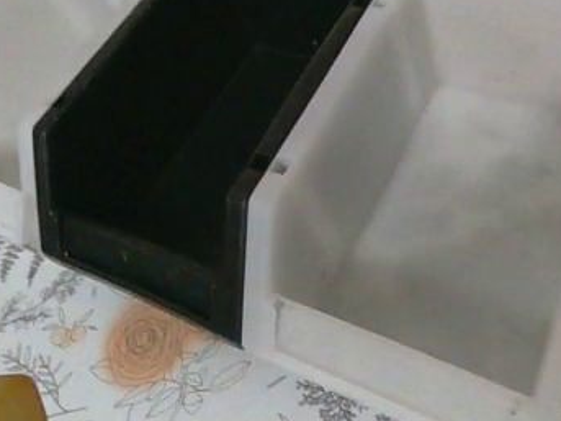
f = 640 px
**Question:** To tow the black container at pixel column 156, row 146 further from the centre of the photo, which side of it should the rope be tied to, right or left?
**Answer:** left

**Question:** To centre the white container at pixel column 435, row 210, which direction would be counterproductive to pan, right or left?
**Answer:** left

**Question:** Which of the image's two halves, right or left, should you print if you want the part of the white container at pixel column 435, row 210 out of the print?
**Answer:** left

